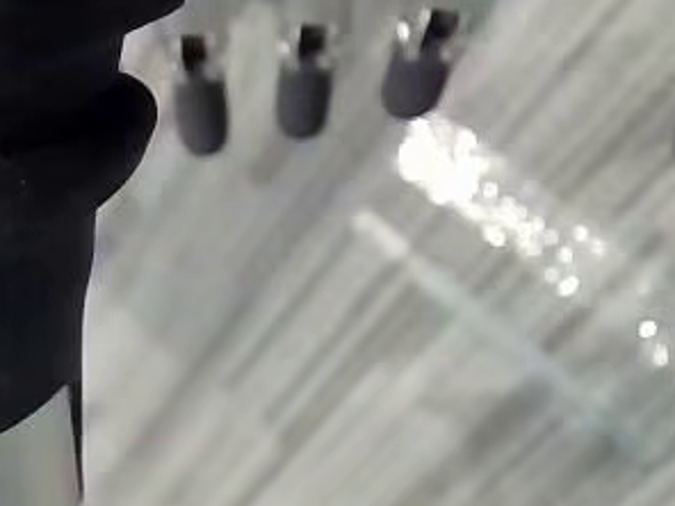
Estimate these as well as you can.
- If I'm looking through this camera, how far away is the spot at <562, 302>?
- 0.599 m
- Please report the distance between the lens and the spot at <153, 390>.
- 0.753 m
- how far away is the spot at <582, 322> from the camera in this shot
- 0.596 m
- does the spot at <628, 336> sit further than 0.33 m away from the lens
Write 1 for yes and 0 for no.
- 1
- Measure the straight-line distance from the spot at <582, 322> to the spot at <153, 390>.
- 0.440 m
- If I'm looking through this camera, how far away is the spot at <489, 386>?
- 0.630 m
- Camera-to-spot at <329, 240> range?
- 0.654 m
